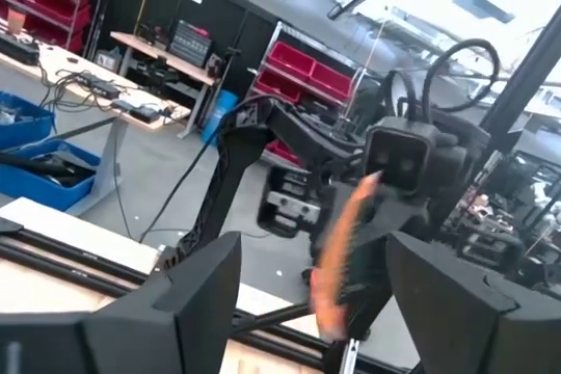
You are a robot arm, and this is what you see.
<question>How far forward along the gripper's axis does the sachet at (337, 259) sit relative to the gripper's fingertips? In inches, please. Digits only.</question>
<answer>2.3</answer>
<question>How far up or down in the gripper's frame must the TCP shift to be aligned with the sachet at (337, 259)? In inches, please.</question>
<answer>down 1.6</answer>
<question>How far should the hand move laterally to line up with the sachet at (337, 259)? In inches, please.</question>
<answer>right 0.7</answer>
